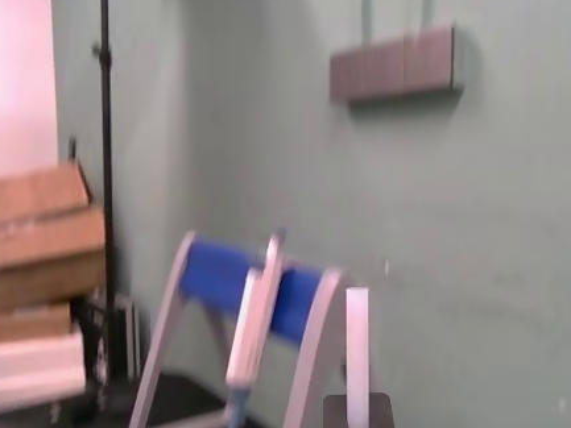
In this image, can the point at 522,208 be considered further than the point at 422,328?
No

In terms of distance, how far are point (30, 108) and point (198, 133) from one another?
1.485m

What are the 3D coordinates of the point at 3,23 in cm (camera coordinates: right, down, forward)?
(-125.3, -85.2, 241.7)

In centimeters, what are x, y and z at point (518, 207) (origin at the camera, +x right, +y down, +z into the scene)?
(32.0, -0.9, 68.9)

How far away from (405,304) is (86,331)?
53.52 inches

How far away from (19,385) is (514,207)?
5.188ft

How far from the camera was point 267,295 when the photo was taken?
480mm

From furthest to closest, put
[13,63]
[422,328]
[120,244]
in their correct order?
[13,63]
[120,244]
[422,328]

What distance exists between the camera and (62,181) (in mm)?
1838

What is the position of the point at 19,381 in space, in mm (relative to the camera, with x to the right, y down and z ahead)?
(-821, 520, 1649)

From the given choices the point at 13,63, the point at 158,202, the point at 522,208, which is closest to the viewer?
the point at 522,208

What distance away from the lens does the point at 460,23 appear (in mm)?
749

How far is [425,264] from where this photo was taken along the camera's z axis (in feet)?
2.692

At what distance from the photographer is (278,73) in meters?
1.107

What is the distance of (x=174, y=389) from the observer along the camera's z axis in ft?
2.789

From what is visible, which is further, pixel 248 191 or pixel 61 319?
pixel 61 319

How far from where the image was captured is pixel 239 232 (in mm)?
1265

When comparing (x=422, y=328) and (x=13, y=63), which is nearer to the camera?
(x=422, y=328)

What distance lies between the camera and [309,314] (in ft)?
1.457

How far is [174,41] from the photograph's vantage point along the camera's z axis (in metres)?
1.487

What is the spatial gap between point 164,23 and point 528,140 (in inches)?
46.52

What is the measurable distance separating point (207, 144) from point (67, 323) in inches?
33.13

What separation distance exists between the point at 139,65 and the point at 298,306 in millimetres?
1425
